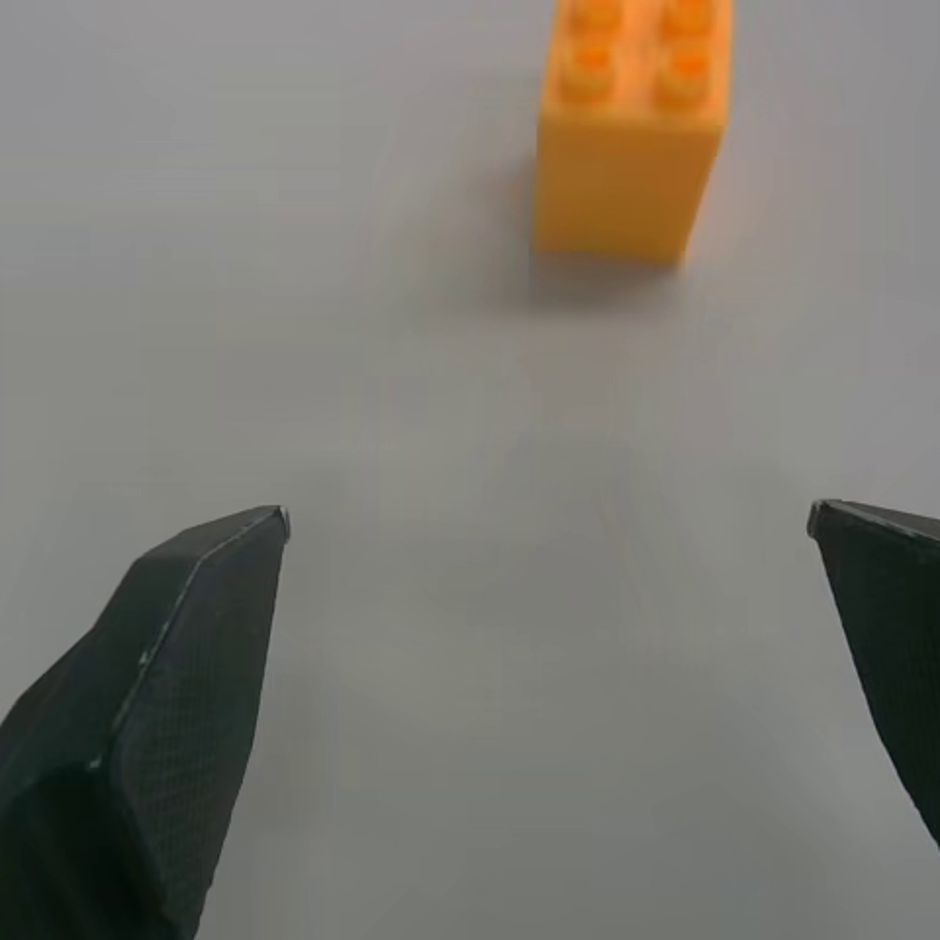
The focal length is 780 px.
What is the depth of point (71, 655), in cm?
6.2
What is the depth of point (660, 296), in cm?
14.5
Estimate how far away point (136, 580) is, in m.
0.070
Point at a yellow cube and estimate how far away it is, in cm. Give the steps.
Position in the image: (637, 77)
Edges: (539, 122), (723, 132)
Apparent size = sqrt((723 - 539)^2 + (132 - 122)^2) = 184 px
True size ≈ 2.9 cm
Depth = focal length * true size / apparent size = 780 * 2.9 / 184 = 12.3 cm
